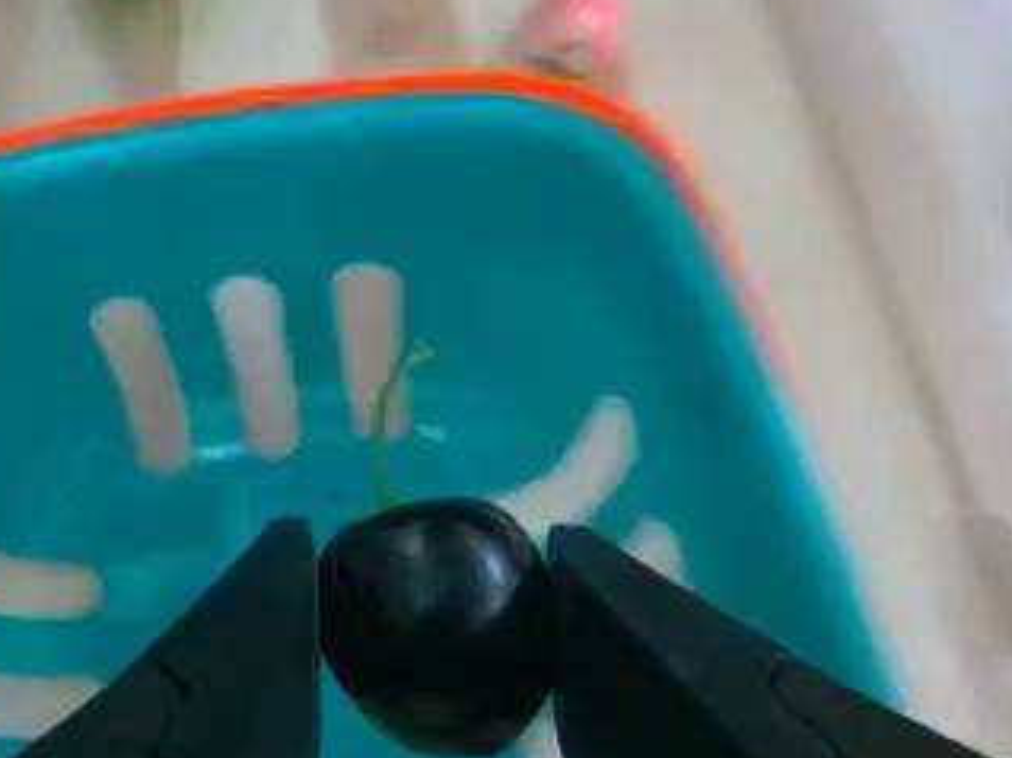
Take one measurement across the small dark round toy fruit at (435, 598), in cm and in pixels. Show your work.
True size ≈ 2.4 cm
Edge pixels: (435, 501), (435, 753)
Apparent size = 753 - 501 = 252 px
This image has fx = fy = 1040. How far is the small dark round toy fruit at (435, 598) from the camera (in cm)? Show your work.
Distance = focal length · true size / apparent size = 1040 · 2.4 / 252 = 9.9 cm
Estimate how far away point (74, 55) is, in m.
0.32
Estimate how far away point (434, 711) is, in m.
0.10
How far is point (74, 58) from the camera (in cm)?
31.9
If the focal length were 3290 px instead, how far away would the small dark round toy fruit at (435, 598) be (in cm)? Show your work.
Distance = focal length · true size / apparent size = 3290 · 2.4 / 252 = 31.3 cm
